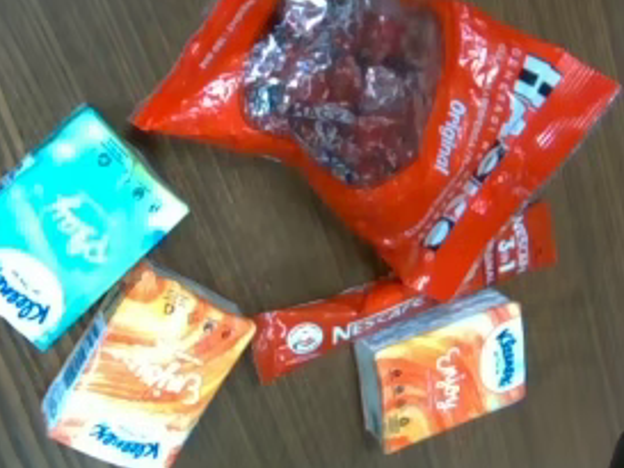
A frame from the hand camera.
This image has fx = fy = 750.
Operator: How far into the scene is the spot at pixel (440, 158), counting from the camera? Report lengths in centimeters.
Robot: 28.7 centimeters
Operator: Depth-wise, the spot at pixel (104, 163) or the spot at pixel (334, 428): which comes first?
Robot: the spot at pixel (104, 163)
Operator: Which one is deeper in the image, the spot at pixel (396, 252) or the spot at pixel (362, 455)?
Robot: the spot at pixel (362, 455)
Operator: What is the depth value of the spot at pixel (325, 204)? Report lengths in centimeters.
Robot: 31.5 centimeters
